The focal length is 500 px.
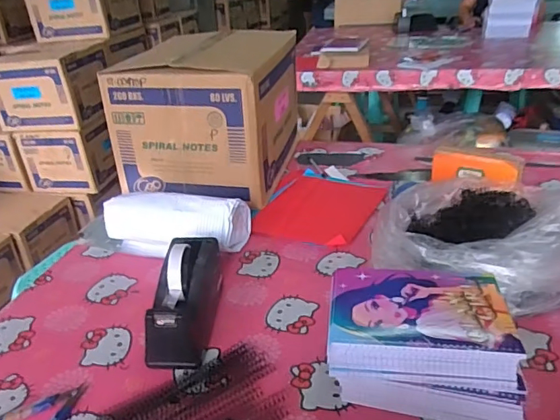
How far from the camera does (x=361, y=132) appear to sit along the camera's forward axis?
8.245 ft

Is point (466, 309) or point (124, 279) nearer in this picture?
point (466, 309)

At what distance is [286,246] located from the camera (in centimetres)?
94.1

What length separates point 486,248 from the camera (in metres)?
0.701

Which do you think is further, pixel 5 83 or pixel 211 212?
pixel 5 83

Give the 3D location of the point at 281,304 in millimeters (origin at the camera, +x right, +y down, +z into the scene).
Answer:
(1, 151, 791)

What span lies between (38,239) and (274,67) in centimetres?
160.2

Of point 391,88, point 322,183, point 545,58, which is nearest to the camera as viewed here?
point 322,183

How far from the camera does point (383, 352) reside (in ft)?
1.817

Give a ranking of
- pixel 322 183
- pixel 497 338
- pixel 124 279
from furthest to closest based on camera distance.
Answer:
pixel 322 183 > pixel 124 279 > pixel 497 338

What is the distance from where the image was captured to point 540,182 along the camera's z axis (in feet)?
3.721

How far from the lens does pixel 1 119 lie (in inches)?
93.42

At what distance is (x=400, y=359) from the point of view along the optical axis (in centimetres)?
55.3

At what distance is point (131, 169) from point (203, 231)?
13.49 inches

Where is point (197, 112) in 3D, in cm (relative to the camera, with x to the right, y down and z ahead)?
(-16.6, -19.6, 99.2)

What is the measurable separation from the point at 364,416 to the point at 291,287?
27.2 centimetres

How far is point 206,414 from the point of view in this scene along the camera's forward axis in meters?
0.603

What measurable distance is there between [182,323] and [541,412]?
445 mm

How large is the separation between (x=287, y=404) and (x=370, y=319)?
0.498 ft

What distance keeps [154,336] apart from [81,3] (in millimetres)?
2424

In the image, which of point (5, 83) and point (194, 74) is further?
point (5, 83)

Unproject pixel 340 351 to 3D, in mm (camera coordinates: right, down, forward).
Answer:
(68, 159, 561)

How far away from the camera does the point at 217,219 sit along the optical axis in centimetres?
87.8
